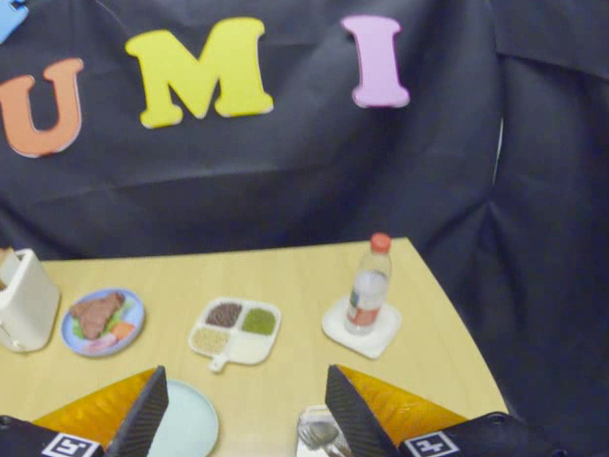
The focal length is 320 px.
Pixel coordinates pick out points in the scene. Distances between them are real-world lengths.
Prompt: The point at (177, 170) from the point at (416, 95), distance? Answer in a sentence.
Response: The vector from the point at (177, 170) to the point at (416, 95) has a length of 69.4 cm.

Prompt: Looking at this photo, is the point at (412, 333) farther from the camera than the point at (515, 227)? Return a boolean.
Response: False

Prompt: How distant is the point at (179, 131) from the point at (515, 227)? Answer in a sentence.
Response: The real-world distance between the point at (515, 227) and the point at (179, 131) is approximately 100.0 cm.

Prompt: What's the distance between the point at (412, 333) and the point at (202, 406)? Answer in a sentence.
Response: The actual distance between the point at (412, 333) and the point at (202, 406) is close to 40.8 cm.

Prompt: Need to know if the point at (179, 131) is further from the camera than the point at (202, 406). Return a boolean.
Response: True

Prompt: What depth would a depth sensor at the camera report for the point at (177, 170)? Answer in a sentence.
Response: Judging by eye, the point at (177, 170) is 75.7 cm from the camera.

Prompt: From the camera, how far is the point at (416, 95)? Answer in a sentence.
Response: Judging by eye, the point at (416, 95) is 76.7 cm from the camera.

